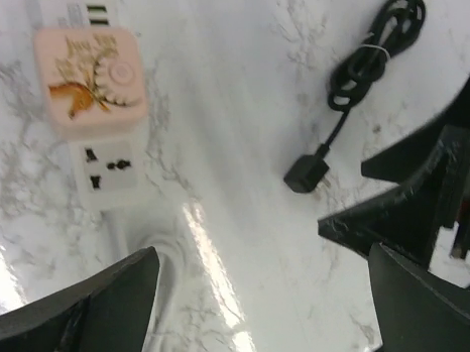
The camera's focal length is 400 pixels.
Question: Camera's view: is leftward or rightward the way to push the plug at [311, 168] so it ends up touching the white power strip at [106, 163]?
Answer: Leftward

Question: Does the plug appear somewhere other than left of the photo's centre?
Answer: Yes

